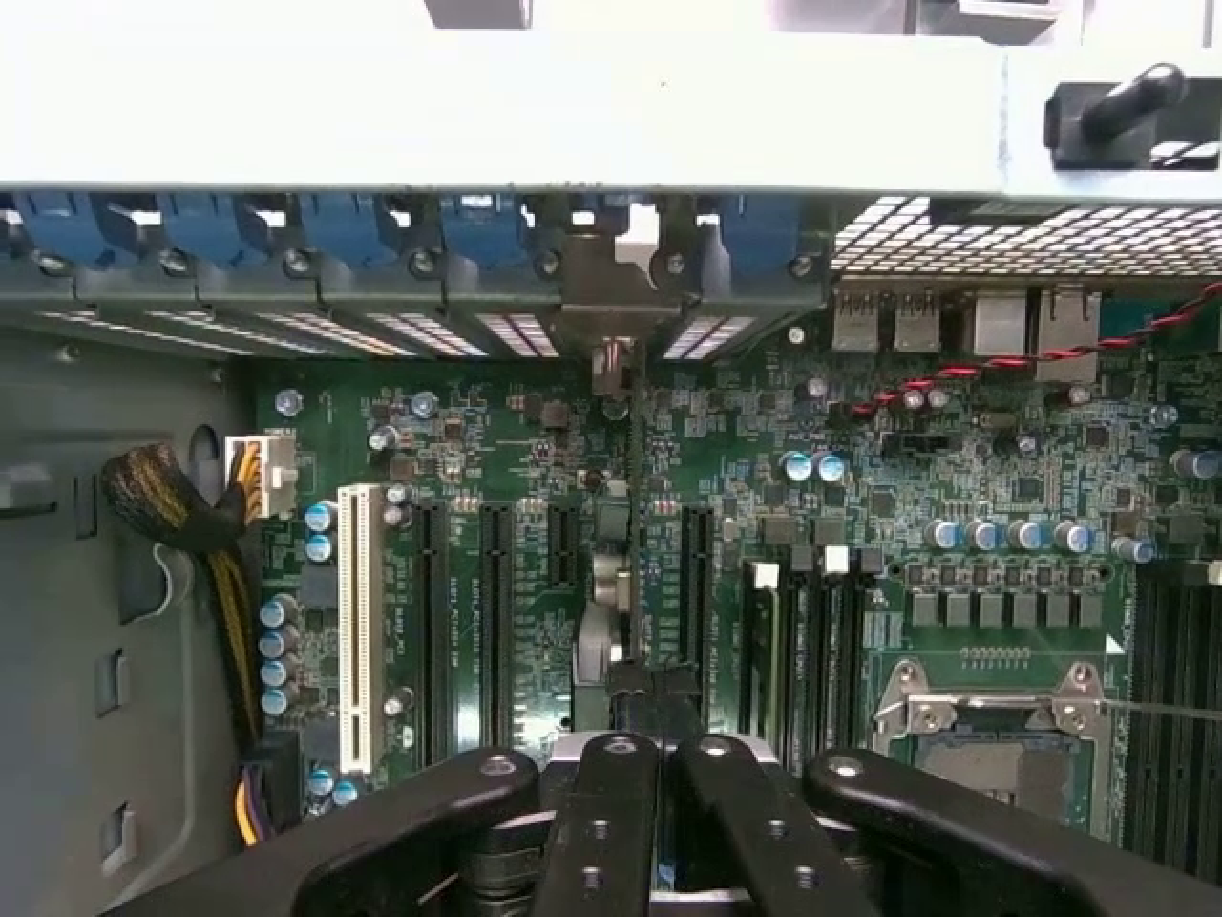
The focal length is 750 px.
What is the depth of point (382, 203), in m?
0.11
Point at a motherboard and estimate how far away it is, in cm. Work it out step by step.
Position in the image: (905, 577)
Endpoints: (263, 553), (1139, 582)
Span in the image = sqrt((1139 - 263)^2 + (582 - 553)^2) = 876 px
Real span: about 27.5 cm
Depth = focal length * real span / span in the image = 750 * 27.5 / 876 = 23.5 cm
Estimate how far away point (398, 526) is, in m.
0.23
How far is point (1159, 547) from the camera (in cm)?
23.4
